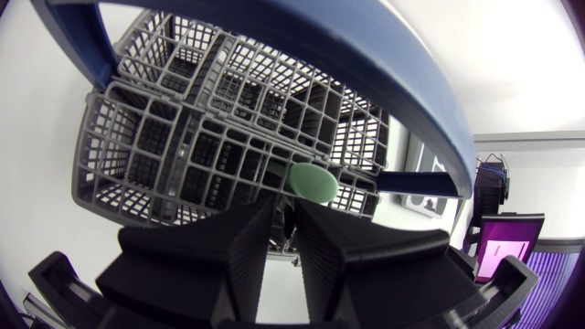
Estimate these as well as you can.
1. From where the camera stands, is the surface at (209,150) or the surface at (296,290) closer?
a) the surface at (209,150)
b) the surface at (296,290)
a
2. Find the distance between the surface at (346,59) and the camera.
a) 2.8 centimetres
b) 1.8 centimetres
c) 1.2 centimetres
a
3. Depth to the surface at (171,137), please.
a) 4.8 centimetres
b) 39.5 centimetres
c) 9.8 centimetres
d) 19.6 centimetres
c
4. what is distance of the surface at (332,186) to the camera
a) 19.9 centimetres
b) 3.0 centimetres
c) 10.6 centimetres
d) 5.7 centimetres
c
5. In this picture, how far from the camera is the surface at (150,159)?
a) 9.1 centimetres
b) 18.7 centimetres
b
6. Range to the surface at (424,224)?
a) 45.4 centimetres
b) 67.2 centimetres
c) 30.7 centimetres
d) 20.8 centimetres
a
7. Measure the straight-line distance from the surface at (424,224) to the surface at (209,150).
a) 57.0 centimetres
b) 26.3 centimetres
a
